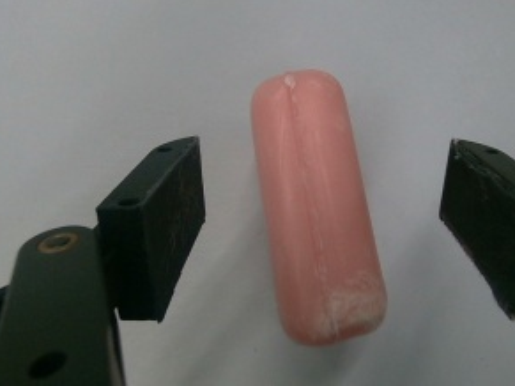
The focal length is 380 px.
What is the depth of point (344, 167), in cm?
11.0
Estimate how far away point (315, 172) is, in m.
0.108
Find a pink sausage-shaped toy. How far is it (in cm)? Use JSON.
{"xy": [322, 250], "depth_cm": 10.2}
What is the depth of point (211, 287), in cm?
14.8
